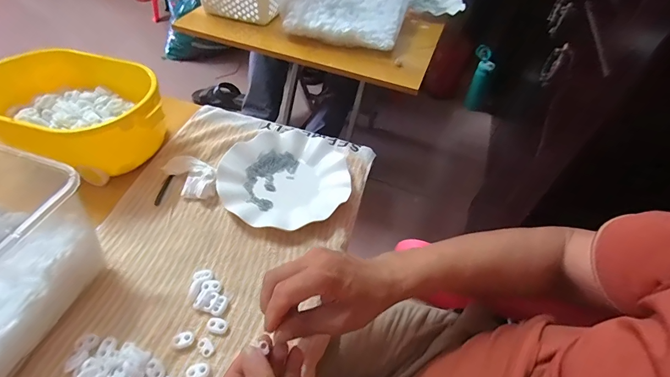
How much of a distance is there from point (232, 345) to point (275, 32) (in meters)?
0.699

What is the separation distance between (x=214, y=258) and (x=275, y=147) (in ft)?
0.655

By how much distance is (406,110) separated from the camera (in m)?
1.456

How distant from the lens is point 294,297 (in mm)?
298

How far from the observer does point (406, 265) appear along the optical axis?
0.347 metres

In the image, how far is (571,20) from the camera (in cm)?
101.0

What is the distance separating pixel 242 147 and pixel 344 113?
981 mm

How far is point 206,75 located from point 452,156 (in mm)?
1194

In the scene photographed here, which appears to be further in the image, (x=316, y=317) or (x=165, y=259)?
(x=165, y=259)

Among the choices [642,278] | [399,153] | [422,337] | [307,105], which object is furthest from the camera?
[399,153]

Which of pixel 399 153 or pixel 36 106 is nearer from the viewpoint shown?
pixel 36 106

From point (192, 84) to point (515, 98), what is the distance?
1475mm

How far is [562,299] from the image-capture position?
1.340ft

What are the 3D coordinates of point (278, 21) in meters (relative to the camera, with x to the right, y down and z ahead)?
(-0.131, -0.388, 0.814)

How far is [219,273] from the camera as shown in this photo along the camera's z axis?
0.416 metres

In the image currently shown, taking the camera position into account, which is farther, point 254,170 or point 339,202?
point 254,170

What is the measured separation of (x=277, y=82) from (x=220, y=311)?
1010 millimetres

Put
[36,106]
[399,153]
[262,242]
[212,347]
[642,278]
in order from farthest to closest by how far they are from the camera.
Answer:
[399,153] → [36,106] → [262,242] → [212,347] → [642,278]

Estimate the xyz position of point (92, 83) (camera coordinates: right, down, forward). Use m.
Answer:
(-0.377, -0.163, 0.543)

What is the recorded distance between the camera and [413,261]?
13.75 inches

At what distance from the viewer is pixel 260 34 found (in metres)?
0.840

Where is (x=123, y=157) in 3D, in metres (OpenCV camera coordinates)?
(-0.287, -0.042, 0.476)

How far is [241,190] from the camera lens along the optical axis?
49.2 cm
